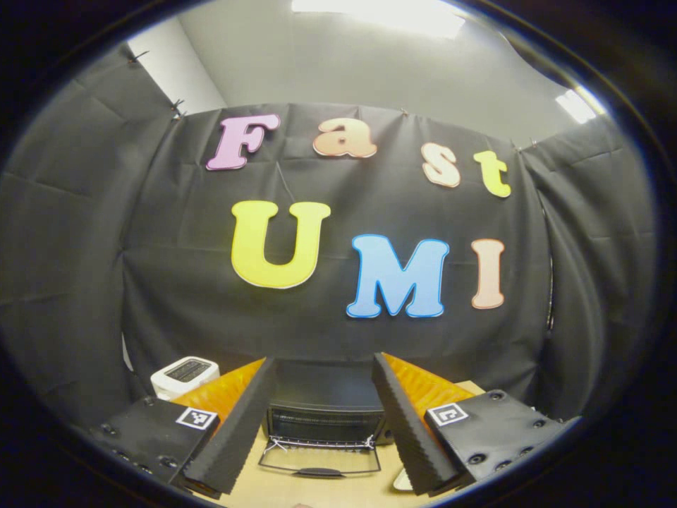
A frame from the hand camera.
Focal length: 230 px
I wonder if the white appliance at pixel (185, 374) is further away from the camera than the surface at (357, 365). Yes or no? No
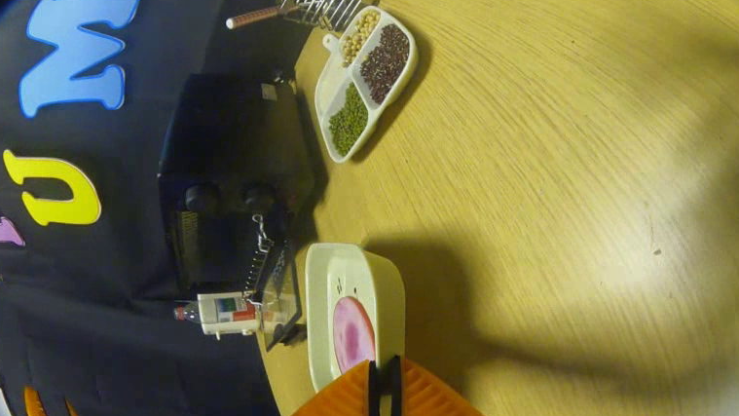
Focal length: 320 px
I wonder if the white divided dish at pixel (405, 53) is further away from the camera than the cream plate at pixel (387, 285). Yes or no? Yes
